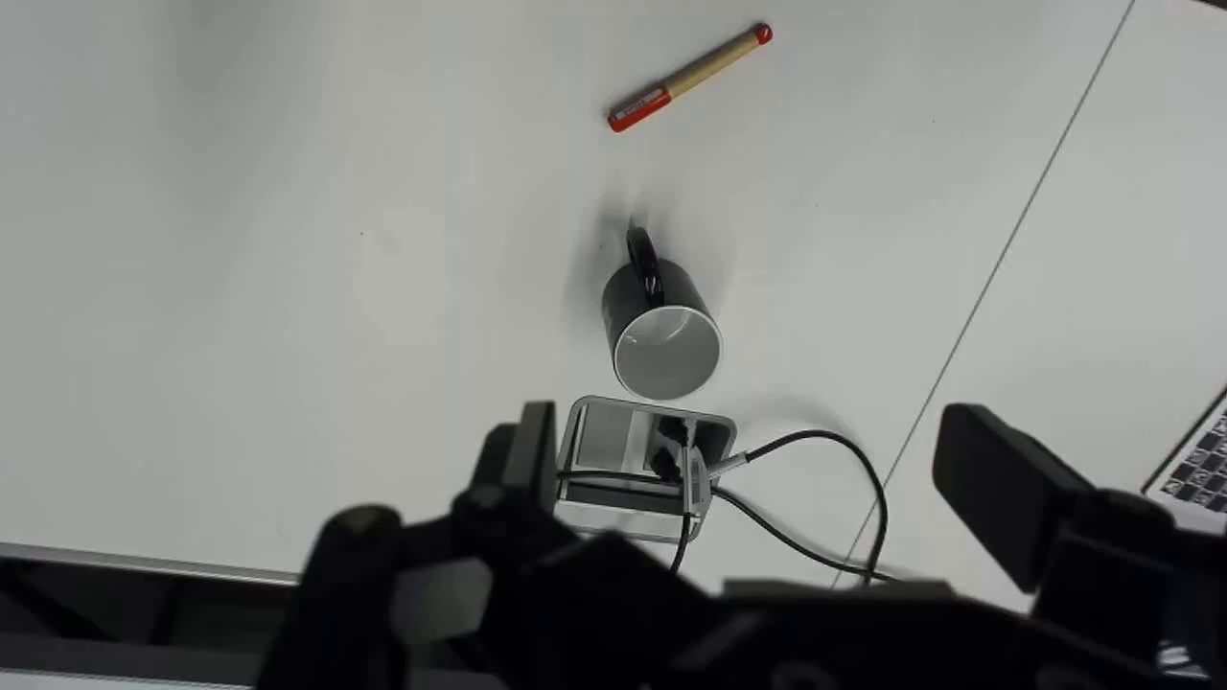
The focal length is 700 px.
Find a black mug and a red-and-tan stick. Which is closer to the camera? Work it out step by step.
Black mug: pixel (662, 332), depth ≈ 58.7 cm
Red-and-tan stick: pixel (662, 92), depth ≈ 50.9 cm
Compare the depths: 50.9 < 58.7
Answer: red-and-tan stick
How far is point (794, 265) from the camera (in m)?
0.59
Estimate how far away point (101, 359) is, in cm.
57.6
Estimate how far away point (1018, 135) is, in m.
0.56
